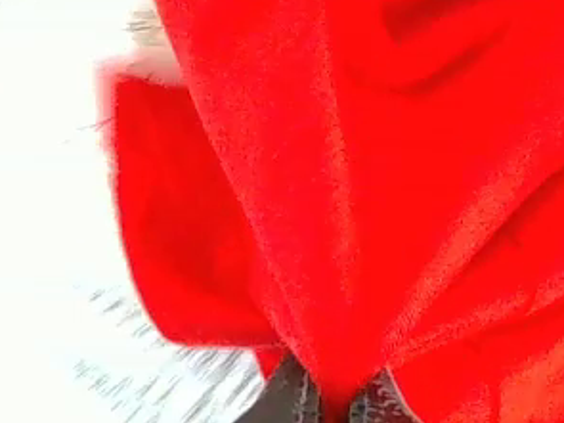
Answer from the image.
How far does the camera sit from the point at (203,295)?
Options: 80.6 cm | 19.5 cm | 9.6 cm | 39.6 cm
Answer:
19.5 cm
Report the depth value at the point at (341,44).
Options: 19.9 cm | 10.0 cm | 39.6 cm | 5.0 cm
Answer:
19.9 cm
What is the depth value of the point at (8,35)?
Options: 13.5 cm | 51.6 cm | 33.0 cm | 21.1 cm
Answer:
21.1 cm
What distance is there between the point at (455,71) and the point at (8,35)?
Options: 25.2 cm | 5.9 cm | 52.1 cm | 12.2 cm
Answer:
12.2 cm
